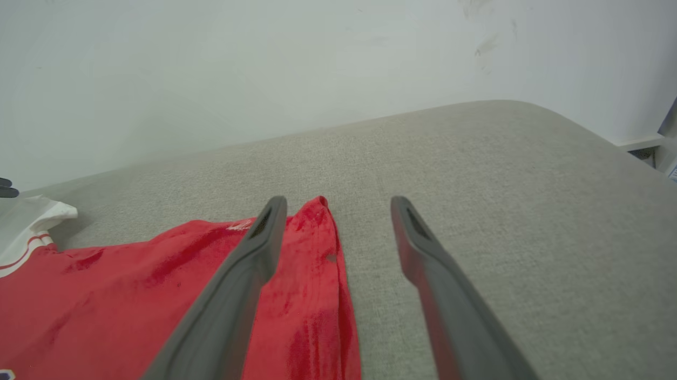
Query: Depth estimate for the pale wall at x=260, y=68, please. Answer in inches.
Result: 19.7
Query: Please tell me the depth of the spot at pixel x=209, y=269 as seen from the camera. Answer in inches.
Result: 7.4
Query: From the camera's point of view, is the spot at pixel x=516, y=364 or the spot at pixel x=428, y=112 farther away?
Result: spot at pixel x=428, y=112
